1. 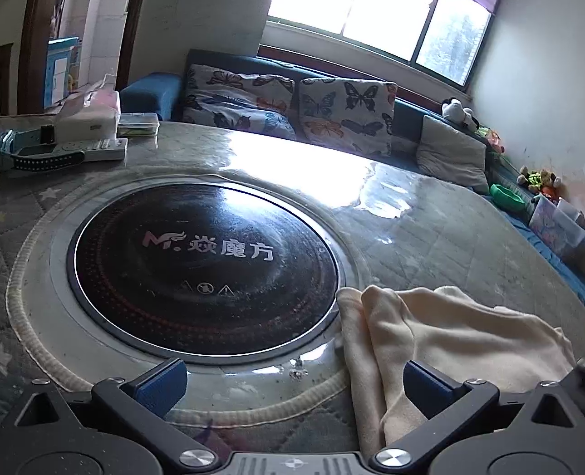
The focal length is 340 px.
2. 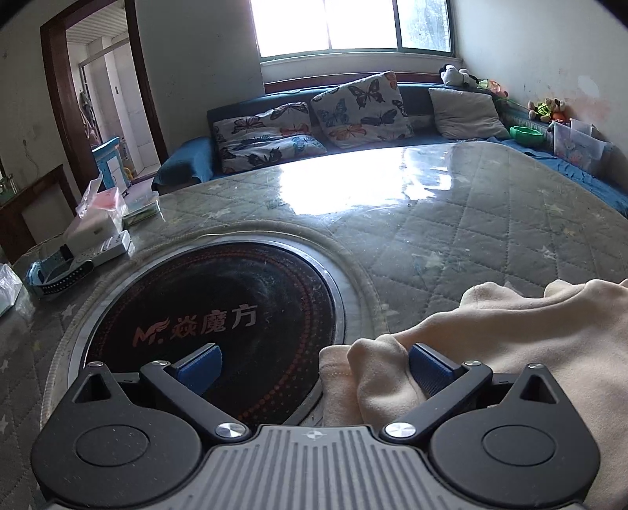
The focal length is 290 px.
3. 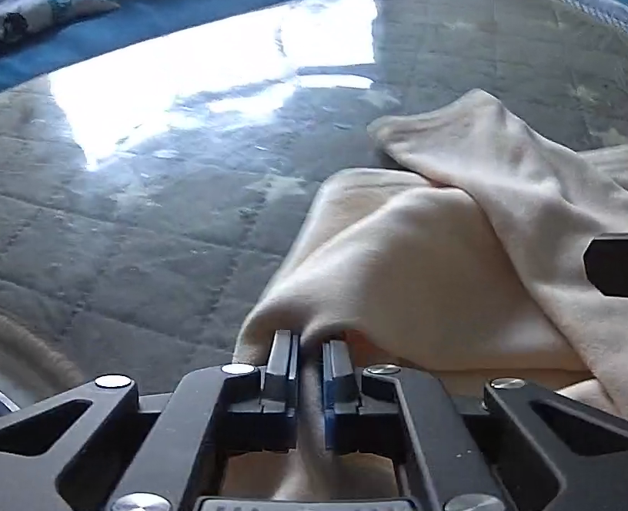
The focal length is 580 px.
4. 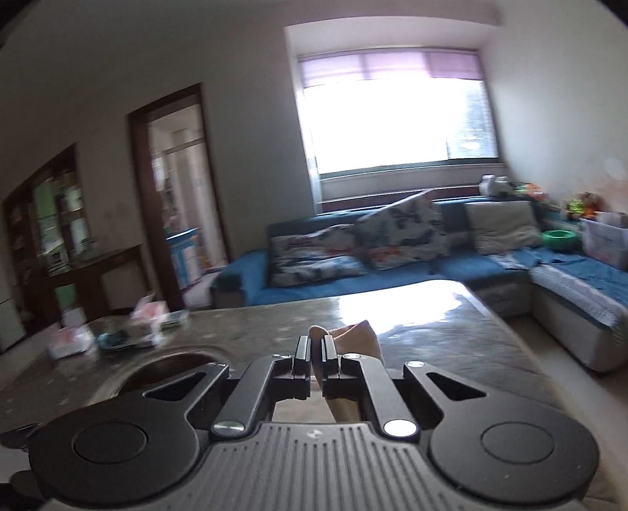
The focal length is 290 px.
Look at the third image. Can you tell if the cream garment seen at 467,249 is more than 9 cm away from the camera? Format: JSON {"value": true}
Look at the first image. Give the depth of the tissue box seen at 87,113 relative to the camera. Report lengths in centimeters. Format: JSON {"value_cm": 35.4}
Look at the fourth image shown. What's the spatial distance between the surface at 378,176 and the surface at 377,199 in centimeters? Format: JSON {"value_cm": 35.5}
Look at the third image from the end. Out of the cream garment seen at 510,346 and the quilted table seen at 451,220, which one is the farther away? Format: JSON {"value": "quilted table"}
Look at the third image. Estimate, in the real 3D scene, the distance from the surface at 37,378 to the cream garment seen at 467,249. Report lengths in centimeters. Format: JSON {"value_cm": 16.9}
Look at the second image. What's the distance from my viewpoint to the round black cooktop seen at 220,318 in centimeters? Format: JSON {"value_cm": 21.9}
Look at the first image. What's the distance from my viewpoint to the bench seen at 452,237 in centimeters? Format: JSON {"value_cm": 43.4}
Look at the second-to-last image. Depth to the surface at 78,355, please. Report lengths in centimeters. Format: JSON {"value_cm": 20.7}
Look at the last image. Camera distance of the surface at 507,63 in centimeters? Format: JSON {"value_cm": 176.9}
